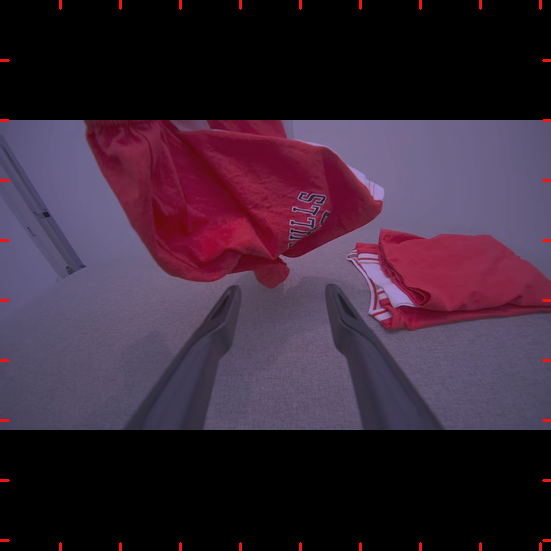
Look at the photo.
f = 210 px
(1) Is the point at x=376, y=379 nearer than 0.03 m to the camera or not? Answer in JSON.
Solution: {"answer": false}
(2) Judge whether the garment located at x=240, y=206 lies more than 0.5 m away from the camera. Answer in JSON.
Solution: {"answer": false}
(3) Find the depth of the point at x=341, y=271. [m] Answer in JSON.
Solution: {"answer_m": 0.34}
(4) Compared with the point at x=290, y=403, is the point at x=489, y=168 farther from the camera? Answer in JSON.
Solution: {"answer": true}
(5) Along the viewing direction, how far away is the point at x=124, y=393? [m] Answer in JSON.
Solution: {"answer_m": 0.23}
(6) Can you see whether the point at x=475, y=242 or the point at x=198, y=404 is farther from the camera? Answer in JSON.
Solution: {"answer": "point at x=475, y=242"}
